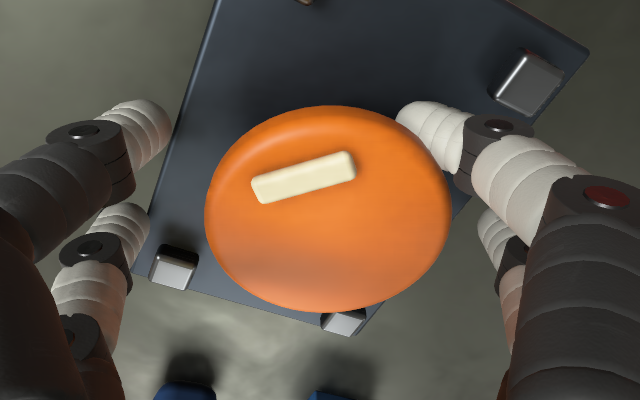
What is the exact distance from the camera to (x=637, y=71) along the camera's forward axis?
0.188m

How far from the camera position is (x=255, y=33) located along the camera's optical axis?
116 millimetres

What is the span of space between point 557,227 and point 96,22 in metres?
0.175

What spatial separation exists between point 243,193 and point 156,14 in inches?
3.93

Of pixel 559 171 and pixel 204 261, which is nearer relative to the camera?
pixel 559 171

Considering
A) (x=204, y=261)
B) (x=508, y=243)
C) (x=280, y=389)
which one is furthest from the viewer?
(x=280, y=389)

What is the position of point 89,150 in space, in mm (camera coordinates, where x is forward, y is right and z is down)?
(96, -50, -11)

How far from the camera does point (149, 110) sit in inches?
4.62

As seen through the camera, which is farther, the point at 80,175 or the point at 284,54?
the point at 284,54

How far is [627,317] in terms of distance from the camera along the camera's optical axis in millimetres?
53

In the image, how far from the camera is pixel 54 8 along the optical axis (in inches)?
6.56

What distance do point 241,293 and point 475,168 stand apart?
110 mm

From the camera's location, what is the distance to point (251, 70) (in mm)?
122

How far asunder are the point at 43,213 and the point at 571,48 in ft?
0.443

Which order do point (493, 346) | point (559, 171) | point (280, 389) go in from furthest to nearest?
point (280, 389) → point (493, 346) → point (559, 171)

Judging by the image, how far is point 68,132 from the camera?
10.0cm

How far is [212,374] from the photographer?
0.312 metres

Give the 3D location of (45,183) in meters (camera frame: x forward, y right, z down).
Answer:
(0.085, -0.053, -0.003)

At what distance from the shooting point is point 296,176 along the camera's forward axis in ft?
0.346

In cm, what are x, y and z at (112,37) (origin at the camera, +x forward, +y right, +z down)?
(17.3, -8.2, -6.4)

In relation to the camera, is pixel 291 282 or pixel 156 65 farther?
pixel 156 65
